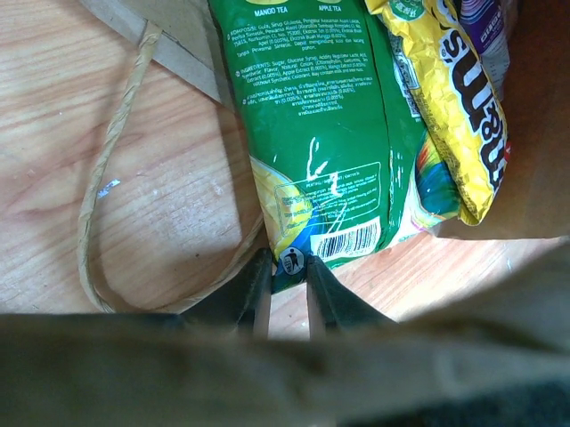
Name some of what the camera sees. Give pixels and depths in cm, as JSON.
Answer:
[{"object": "table", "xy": [53, 107], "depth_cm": 11.1}, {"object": "green packet", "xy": [329, 133], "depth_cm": 13.1}, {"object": "yellow packet", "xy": [454, 98], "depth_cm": 14.7}, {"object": "purple packet", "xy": [485, 22], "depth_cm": 15.4}]

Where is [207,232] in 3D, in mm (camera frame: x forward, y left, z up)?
(141, 33, -6)

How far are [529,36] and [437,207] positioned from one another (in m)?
0.12

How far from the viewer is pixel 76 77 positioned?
0.11 metres

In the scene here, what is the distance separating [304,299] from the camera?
16.8 cm

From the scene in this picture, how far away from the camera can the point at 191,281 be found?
0.14 metres

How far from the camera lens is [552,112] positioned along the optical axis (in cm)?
17.0

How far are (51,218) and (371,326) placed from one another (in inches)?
4.15

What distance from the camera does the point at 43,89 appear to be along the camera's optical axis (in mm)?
109

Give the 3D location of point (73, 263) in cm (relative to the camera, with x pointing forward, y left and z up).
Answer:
(11.6, 7.3, -1.6)

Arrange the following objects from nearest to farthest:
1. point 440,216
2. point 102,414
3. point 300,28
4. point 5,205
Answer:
1. point 102,414
2. point 5,205
3. point 300,28
4. point 440,216

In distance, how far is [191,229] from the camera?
13.7 centimetres

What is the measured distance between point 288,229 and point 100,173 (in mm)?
66

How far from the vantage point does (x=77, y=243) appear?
0.12m

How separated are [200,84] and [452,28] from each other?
4.21 inches

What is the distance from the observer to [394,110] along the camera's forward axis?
0.15 m

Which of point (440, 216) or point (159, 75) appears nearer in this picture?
point (159, 75)

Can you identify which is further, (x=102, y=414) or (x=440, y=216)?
(x=440, y=216)
